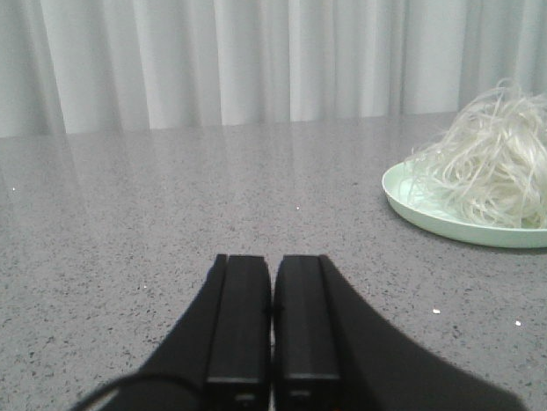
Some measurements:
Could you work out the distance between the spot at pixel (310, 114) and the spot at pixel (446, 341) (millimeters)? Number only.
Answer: 598
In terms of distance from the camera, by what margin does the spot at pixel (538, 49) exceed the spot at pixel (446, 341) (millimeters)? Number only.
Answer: 517
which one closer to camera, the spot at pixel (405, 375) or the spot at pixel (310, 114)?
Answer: spot at pixel (405, 375)
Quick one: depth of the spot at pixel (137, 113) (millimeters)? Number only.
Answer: 793
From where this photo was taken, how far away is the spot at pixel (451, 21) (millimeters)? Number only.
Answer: 727
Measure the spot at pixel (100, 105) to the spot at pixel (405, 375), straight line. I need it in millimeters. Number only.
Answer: 824
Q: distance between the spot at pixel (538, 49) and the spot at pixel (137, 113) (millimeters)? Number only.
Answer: 732
